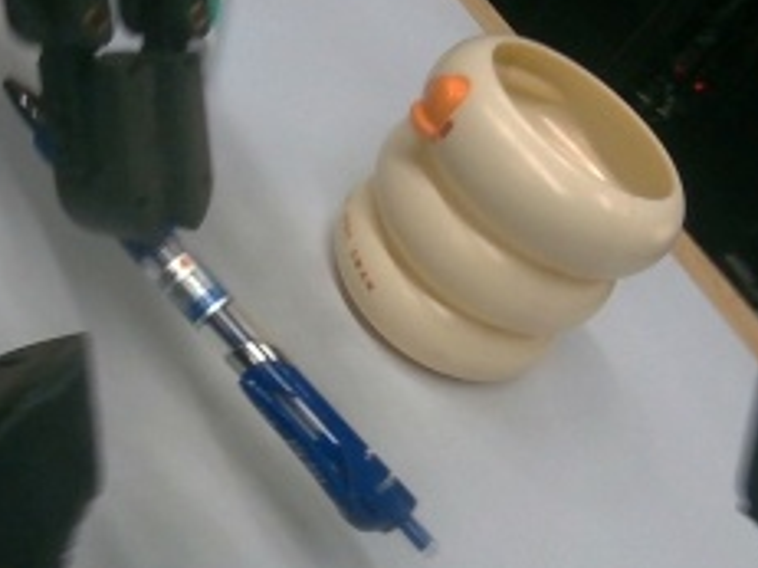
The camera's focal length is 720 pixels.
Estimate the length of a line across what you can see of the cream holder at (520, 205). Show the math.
Real span ≈ 12.8 cm
Opposite edges: (377, 331), (611, 97)
Span in the image = √((611 - 377)² + (331 - 97)²) = 331 px
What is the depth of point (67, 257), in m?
0.228
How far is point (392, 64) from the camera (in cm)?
42.1
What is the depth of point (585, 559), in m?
0.257
